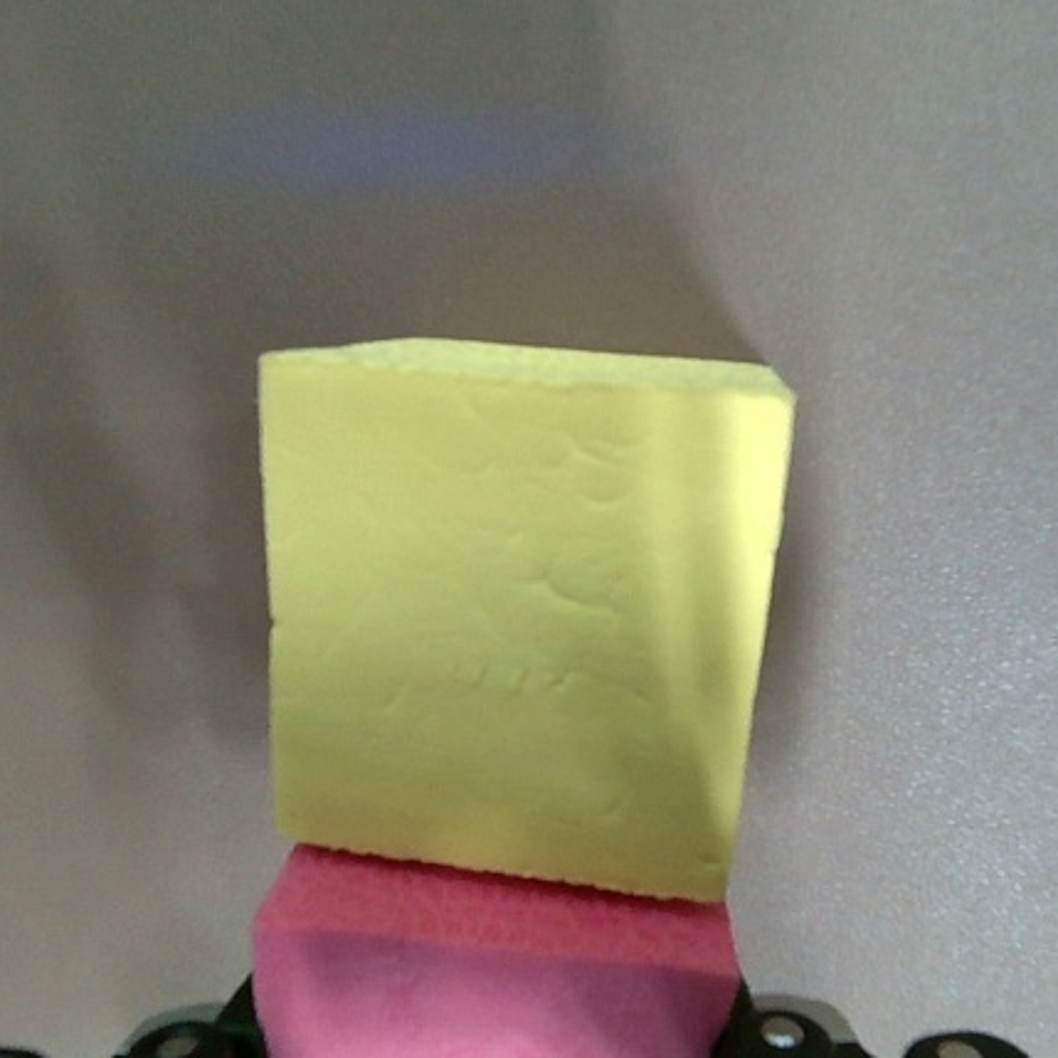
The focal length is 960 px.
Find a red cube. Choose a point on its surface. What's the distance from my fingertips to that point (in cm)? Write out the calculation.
Where the fingertips would meet: at (505, 938), depth ~ 16.4 cm
Red cube: at (492, 1034), depth ~ 12.1 cm
Forward = object depth - fingertip depth = 12.1 - 16.4 = -4.3 cm
Right of the fingertips ~ 0.1 cm
Down from the fingertips ~ -0.3 cm
Straight-line distance = sqrt(forward**2 + right**2 + down**2) = sqrt((-4.3)**2 + 0.1**2 + (-0.3)**2) = 4.3 cm
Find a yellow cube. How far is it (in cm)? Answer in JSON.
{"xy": [516, 625], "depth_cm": 11.2}
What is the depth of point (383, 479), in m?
0.110
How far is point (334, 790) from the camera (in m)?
0.122
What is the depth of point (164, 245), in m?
0.165
